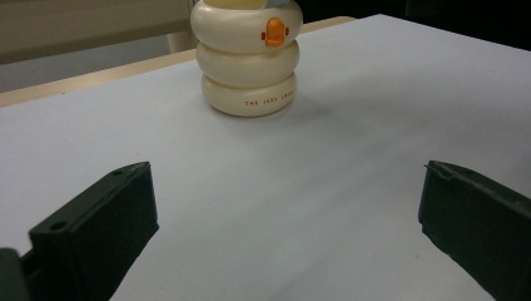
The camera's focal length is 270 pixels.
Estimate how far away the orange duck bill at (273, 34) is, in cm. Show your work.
Actual span ≈ 2.1 cm
Opposite edges: (269, 45), (280, 20)
Span in pixels = sqrt((280 - 269)^2 + (45 - 20)^2) = 27 px
Depth = focal length * actual span / span in pixels = 270 * 2.1 / 27 = 21.0 cm
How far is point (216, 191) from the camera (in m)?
0.207
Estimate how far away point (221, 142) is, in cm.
25.1
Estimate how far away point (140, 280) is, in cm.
15.6
